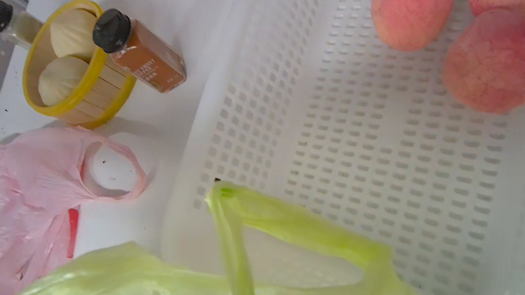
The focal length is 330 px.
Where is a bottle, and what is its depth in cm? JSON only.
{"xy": [139, 52], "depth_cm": 36.4}
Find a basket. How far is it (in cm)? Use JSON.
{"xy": [100, 93], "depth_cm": 43.7}
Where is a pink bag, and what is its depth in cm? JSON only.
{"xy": [20, 187], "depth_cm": 50.8}
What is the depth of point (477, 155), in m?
0.26
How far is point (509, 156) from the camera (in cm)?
25.1
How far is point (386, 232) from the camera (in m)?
0.28
